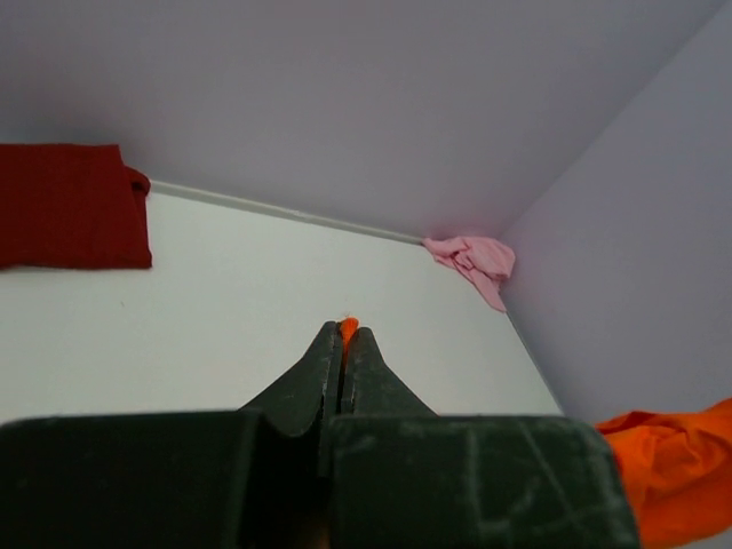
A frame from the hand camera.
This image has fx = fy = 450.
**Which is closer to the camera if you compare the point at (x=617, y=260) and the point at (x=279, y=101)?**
the point at (x=279, y=101)

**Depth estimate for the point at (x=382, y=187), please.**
0.936 m

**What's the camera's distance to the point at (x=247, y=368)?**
0.628 m

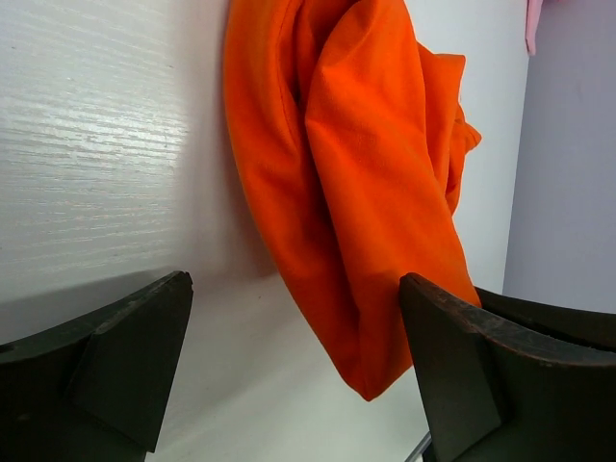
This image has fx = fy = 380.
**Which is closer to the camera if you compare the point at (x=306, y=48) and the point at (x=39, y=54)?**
the point at (x=39, y=54)

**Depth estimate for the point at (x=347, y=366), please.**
0.150 m

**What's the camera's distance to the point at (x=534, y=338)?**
0.081 m

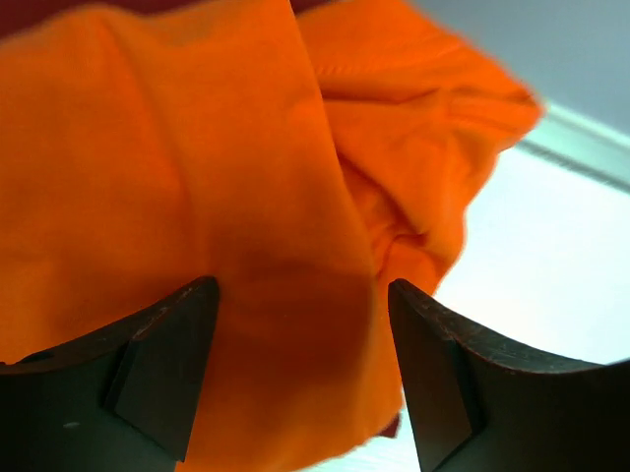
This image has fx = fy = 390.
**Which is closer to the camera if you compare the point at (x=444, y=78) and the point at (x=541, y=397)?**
the point at (x=541, y=397)

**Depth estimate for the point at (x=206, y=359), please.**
0.134 m

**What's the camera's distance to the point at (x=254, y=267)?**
0.146 m

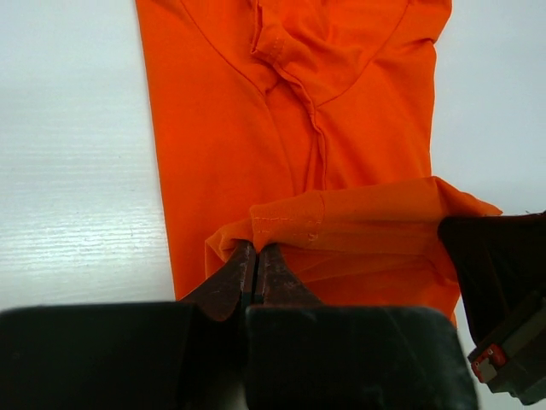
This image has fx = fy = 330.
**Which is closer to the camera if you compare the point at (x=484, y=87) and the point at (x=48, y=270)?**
the point at (x=48, y=270)

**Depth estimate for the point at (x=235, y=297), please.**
0.083 m

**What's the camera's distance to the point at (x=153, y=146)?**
0.233 m

